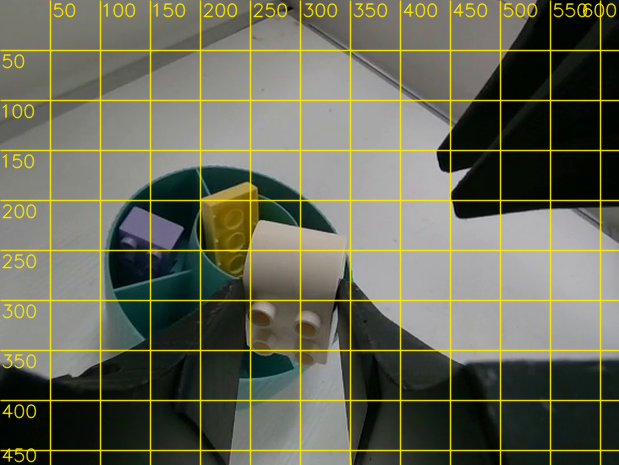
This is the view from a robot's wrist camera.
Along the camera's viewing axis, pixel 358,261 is 41.4 cm out.
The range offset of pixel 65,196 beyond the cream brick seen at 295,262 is 20.5 cm.
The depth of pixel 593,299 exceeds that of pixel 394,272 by 10.0 cm.
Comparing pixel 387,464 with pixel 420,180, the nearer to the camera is pixel 387,464.
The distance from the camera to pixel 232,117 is 46.8 cm.
